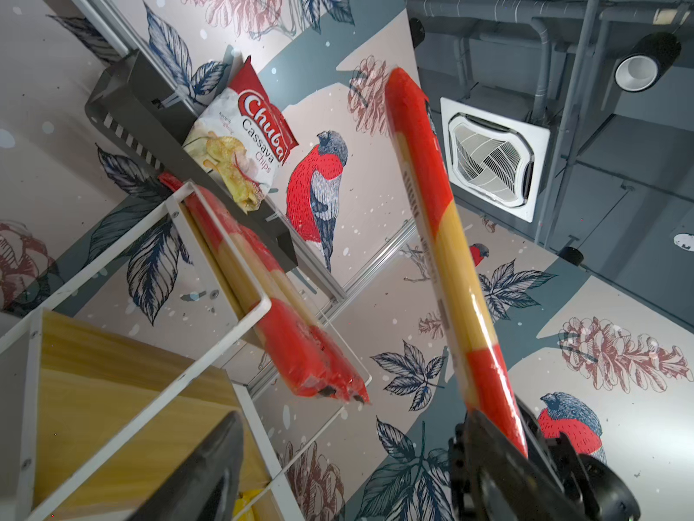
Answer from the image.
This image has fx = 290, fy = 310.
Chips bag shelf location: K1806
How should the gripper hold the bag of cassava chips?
Gently, without crushing the chips.
Find the distance between the spot at pixel column 308, row 417 and the spot at pixel column 258, row 479. [centimetres] Round it.
52cm
Which of these two is further from the camera: the spot at pixel column 66, row 79, the spotlight at column 645, row 63?
the spotlight at column 645, row 63
how much farther is the spot at pixel column 406, row 341 compared to the spot at pixel column 68, row 160
[centimetres] Round it.
43cm
Distance of the spot at pixel column 66, row 79 relative to the spotlight at column 645, row 63 (centimetres)? Round it.
196cm
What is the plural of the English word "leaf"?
Leaves
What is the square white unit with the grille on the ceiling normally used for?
It is normally used to cool or heat the air in a room.
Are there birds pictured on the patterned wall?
Yes, the wall pattern includes birds.
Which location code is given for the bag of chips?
The bag of chips goes to location K1806.
